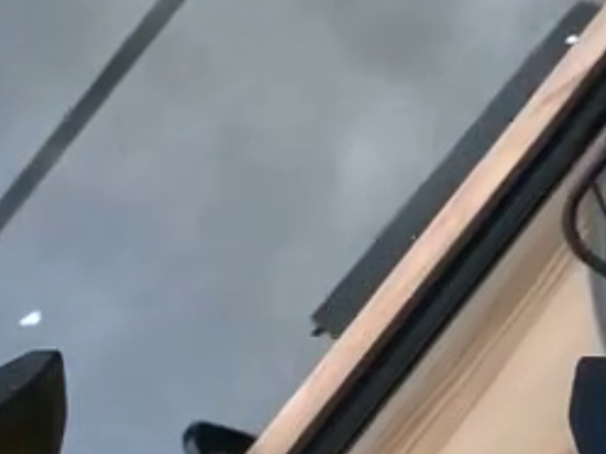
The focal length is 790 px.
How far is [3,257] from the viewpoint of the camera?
1781 mm

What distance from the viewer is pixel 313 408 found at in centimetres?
42.2

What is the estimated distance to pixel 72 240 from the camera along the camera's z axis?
1.709 meters

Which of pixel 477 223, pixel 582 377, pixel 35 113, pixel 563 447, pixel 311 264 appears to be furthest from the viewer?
pixel 35 113

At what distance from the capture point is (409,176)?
142.3 centimetres

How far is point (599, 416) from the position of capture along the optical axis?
0.333ft

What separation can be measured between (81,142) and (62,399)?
1.788 meters

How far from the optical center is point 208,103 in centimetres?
168.9

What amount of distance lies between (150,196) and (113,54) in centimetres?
42.8

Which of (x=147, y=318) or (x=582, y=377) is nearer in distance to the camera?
(x=582, y=377)

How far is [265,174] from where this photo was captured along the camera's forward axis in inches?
61.24

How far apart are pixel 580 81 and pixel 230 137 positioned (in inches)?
48.53

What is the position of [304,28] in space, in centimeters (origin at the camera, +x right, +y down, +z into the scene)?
(0.0, -41.1, 165.6)

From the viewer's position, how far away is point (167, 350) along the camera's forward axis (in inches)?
59.26

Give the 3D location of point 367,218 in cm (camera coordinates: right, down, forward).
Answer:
(11.3, -1.4, 142.5)

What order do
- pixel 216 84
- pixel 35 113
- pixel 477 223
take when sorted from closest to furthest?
pixel 477 223
pixel 216 84
pixel 35 113

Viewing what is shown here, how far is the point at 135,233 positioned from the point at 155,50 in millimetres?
456

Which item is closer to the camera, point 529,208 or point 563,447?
point 563,447

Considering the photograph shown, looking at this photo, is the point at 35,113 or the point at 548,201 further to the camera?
the point at 35,113

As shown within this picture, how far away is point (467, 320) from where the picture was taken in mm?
425

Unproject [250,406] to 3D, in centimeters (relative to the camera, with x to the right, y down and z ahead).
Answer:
(-9.5, 31.9, 139.0)

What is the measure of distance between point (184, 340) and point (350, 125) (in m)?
0.516

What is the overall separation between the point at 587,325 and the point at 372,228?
101.5 cm
